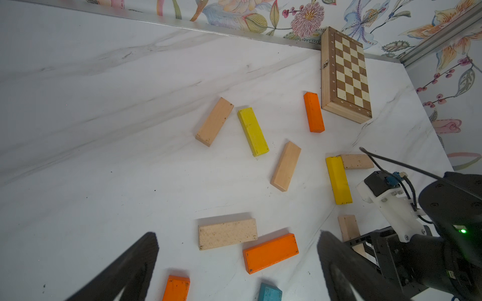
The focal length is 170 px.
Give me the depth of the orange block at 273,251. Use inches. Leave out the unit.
10.3
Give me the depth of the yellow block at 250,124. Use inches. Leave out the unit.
12.5
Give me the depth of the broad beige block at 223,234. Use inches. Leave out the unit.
9.8
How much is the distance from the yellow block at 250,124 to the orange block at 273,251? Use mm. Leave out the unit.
201
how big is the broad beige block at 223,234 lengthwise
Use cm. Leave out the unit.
8.7
